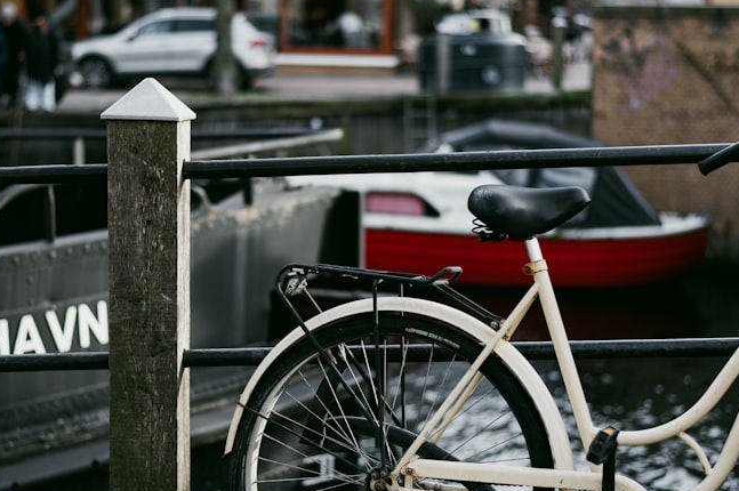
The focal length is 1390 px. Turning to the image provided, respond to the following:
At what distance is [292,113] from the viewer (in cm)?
2367

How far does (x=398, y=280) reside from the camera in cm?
294

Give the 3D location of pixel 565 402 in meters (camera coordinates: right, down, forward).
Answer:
(1.75, 1.40, 12.36)

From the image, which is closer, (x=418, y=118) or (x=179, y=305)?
(x=179, y=305)

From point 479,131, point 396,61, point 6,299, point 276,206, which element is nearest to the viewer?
point 6,299

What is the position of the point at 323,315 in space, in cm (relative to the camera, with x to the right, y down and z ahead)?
(-10, 15, 299)

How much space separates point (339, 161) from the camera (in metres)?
3.20

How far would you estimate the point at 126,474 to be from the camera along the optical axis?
3246 millimetres

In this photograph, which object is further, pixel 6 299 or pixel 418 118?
pixel 418 118

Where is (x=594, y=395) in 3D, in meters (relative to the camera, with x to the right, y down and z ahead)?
(2.27, 1.51, 14.02)

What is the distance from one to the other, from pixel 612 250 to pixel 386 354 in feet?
51.6

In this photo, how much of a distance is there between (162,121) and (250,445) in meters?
0.76

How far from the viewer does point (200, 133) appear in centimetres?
884

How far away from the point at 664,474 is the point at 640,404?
2.69 m

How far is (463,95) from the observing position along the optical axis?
26.2m

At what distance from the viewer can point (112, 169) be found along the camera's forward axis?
318 cm

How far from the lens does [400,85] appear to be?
32.4 m

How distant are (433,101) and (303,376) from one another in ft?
74.0

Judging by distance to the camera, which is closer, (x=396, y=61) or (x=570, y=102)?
(x=570, y=102)

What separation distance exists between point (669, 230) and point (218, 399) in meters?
11.5

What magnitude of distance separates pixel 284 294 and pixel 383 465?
0.44 m

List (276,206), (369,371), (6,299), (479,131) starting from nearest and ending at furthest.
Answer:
(369,371), (6,299), (276,206), (479,131)

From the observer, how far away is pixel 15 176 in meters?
3.31
